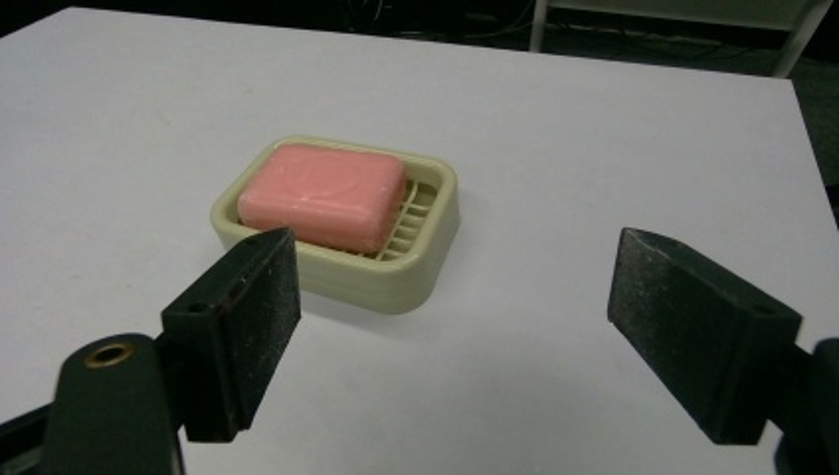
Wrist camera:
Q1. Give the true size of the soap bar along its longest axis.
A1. 7.6 centimeters

